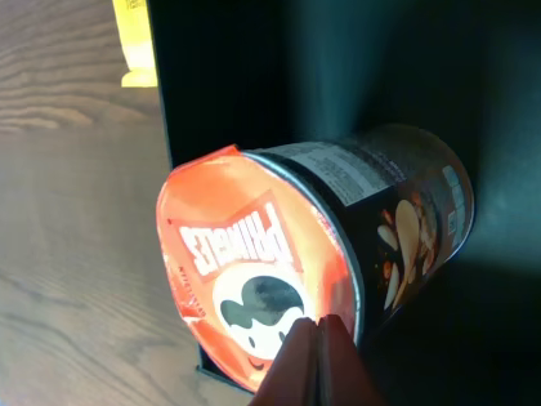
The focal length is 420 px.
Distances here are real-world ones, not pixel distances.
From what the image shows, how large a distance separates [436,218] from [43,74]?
38.5cm

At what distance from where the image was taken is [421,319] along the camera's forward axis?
193 mm

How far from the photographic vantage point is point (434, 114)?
0.17m

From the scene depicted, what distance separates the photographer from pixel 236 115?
0.607 ft

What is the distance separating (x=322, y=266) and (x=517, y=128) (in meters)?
0.10

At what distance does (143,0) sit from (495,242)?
21.7 centimetres

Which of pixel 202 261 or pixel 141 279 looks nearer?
pixel 202 261

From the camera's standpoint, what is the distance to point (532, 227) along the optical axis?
0.15m

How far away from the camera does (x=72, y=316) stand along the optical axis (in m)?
0.48

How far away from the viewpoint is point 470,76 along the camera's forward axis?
6.11 inches

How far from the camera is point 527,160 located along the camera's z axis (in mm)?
148

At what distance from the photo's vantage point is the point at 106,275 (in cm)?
40.3

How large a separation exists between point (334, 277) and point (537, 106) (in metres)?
0.11

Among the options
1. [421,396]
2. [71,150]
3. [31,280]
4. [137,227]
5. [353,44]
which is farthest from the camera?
[31,280]

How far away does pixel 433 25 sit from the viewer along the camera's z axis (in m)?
0.16

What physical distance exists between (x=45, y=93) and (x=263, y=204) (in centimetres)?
37.1

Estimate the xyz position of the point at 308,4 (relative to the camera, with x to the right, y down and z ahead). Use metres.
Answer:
(0.018, -0.094, 0.195)

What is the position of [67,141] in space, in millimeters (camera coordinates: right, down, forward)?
(-180, -56, 391)

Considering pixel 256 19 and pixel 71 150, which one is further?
pixel 71 150

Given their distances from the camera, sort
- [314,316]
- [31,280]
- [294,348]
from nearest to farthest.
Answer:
[294,348] → [314,316] → [31,280]

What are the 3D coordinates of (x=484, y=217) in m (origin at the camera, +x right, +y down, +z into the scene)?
(0.088, 0.006, 0.163)

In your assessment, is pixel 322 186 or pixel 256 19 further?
pixel 256 19

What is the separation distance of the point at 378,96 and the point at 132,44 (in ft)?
0.51
